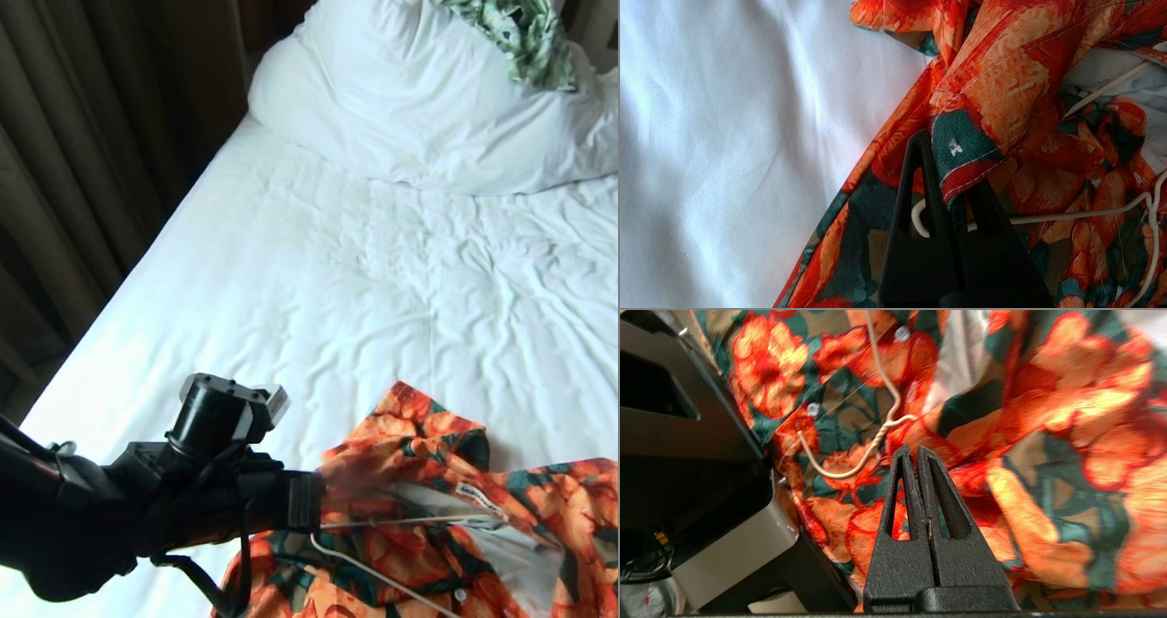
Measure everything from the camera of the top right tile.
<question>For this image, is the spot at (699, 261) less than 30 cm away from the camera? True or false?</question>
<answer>true</answer>
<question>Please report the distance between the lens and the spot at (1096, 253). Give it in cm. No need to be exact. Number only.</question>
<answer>23</answer>
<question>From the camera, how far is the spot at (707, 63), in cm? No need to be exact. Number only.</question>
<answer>13</answer>
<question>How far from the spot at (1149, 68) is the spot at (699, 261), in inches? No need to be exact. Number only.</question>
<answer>11</answer>
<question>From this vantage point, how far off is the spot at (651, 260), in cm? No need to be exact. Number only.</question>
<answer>13</answer>
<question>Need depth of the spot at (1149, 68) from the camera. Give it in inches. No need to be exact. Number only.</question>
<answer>8</answer>
